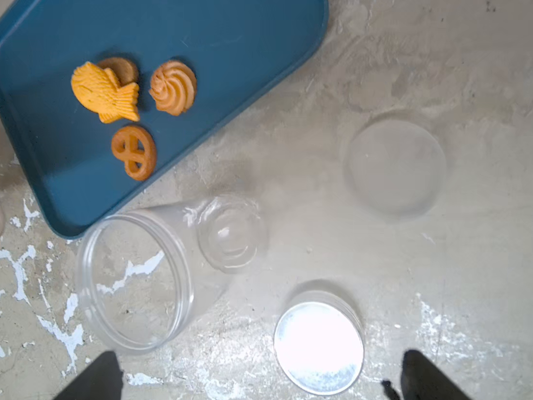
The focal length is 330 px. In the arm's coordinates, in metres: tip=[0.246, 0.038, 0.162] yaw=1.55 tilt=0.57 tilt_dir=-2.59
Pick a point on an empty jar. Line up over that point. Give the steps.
Empty jar: pixel (137, 283)
Going straight down, the gripper lands at: (328, 260)
Error right in the picture ≈ -0.074 m
Error up in the picture ≈ 0.007 m (measured parallel to the ground, though from here the point appears below the landing spot)
Picture right, in the arm's axes = (cos(yaw), sin(yaw)) = (cos(1.55), sin(1.55)) = (0.021, 1.000)
Picture up, in the arm's axes = (-sin(yaw), cos(yaw)) = (-1.000, 0.021)
Move = error right * picture right + error up * picture up = -0.074 * (0.021, 1.000) + 0.007 * (-1.000, 0.021) = (-0.009, -0.074) m
Goal = tip + move = (0.246, 0.038) + (-0.009, -0.074) = (0.237, -0.036) m
Length of the move = sqrt((-0.009)^2 + (-0.074)^2) = 0.075 m
Lined up already (within 0.02 m)? 0.075 >= 0.02, so no
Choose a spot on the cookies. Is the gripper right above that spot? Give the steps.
Cookies: pixel (105, 91)
Going straight down, the gripper lands at: (328, 260)
Error right in the picture ≈ -0.174 m
Error up in the picture ≈ 0.121 m
Picture right, in the arm's axes = (cos(yaw), sin(yaw)) = (cos(1.55), sin(1.55)) = (0.021, 1.000)
Picture up, in the arm's axes = (-sin(yaw), cos(yaw)) = (-1.000, 0.021)
Move = error right * picture right + error up * picture up = -0.174 * (0.021, 1.000) + 0.121 * (-1.000, 0.021) = (-0.125, -0.171) m
Goal = tip + move = (0.246, 0.038) + (-0.125, -0.171) = (0.121, -0.133) m
Length of the move = sqrt((-0.125)^2 + (-0.171)^2) = 0.212 m
Lined up (within 0.02 m)? 0.212 >= 0.02, so no
